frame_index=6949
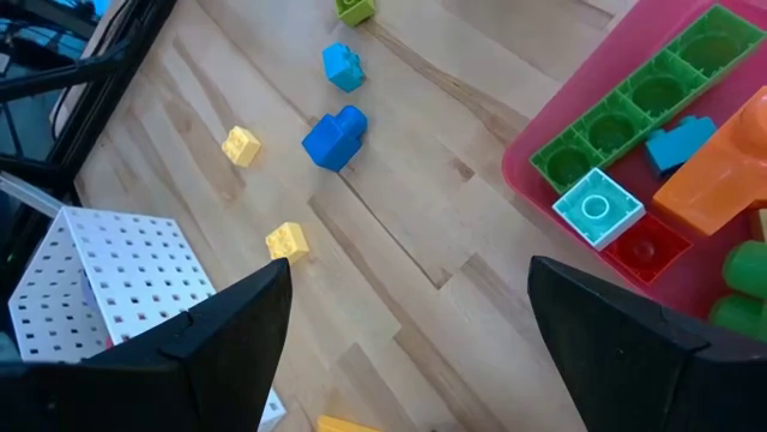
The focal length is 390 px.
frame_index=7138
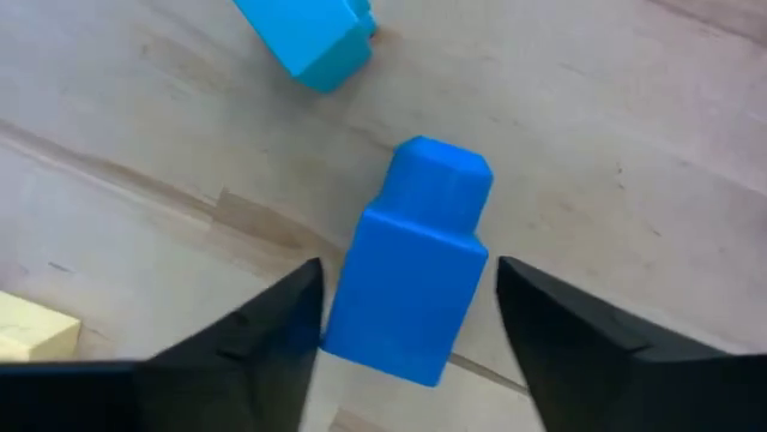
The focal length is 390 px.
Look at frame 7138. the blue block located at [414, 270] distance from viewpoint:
88mm
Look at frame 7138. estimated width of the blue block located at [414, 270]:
30mm
